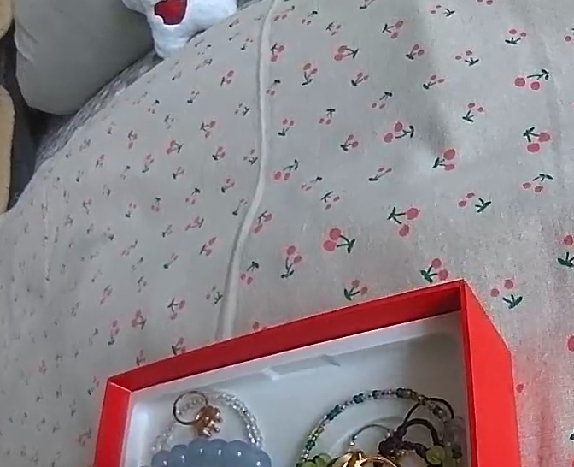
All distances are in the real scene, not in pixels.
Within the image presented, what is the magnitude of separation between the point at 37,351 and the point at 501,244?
0.422 m

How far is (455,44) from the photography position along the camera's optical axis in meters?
0.283

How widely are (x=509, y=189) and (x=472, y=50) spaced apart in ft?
0.345

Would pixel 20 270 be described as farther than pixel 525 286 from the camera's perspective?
Yes

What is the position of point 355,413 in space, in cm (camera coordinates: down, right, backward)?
(6.2, 2.3, -17.3)

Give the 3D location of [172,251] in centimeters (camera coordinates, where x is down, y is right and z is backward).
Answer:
(0.9, -7.9, -36.2)

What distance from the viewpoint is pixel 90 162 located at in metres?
0.493

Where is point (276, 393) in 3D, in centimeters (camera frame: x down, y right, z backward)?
(6.1, -0.5, -19.8)

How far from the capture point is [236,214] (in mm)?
340

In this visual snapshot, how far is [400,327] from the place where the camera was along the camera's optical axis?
17.2 centimetres

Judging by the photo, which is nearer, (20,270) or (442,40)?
(442,40)

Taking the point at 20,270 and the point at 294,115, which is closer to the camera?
the point at 294,115

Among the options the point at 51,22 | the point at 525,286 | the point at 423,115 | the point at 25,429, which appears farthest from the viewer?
the point at 51,22

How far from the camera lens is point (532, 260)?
0.638 feet

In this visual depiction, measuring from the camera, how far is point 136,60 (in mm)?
745

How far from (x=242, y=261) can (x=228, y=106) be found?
0.147 metres

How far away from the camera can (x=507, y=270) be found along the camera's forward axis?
7.85 inches

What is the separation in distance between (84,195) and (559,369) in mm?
444

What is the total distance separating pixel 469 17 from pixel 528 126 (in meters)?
0.093

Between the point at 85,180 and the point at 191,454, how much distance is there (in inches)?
14.22

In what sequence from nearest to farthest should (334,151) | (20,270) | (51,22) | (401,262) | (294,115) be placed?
(401,262)
(334,151)
(294,115)
(20,270)
(51,22)

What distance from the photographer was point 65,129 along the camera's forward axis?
84.8 centimetres

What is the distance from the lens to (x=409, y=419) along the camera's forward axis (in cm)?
15.5
